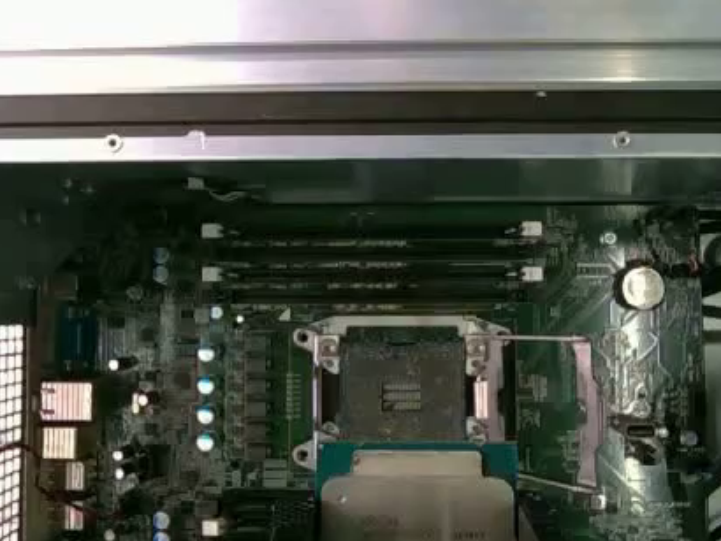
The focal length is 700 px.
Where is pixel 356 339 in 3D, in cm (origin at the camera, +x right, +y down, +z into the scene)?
(-0.2, 3.3, 33.1)

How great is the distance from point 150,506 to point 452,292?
0.175m

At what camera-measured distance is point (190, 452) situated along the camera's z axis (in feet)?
1.094

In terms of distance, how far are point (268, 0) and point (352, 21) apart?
0.046 meters

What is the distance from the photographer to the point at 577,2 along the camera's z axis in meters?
0.357

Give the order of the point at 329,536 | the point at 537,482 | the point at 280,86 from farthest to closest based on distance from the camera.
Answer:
the point at 280,86 > the point at 537,482 > the point at 329,536

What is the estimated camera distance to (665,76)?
35.1 centimetres

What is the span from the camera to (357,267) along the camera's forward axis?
0.333 metres

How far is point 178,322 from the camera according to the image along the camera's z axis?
336 mm

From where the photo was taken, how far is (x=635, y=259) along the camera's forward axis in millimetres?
329

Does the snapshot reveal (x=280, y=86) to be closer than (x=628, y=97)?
No

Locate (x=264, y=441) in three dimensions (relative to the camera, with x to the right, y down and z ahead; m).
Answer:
(-0.045, 0.080, 0.330)

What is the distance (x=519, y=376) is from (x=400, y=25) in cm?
18.9

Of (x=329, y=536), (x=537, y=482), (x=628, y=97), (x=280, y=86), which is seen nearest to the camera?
(x=329, y=536)

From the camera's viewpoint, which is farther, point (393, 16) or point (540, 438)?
point (393, 16)

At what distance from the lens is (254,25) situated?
1.191 feet

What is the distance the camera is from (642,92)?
18.3 cm

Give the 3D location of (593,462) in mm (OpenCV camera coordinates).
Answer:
(109, 90, 326)

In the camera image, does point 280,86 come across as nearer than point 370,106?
No

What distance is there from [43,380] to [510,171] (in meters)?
0.221

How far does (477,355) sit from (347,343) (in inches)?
2.40

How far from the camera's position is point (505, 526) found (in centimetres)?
15.3

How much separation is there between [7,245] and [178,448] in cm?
13.2
